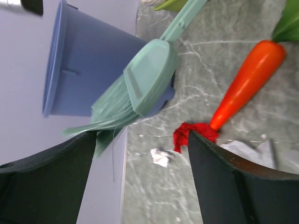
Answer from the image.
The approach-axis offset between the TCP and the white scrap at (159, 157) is 12 centimetres.
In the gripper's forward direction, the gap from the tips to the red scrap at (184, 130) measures 14 centimetres.
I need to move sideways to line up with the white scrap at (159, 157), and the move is 3 centimetres to the right.
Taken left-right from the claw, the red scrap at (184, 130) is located 8 centimetres to the right.
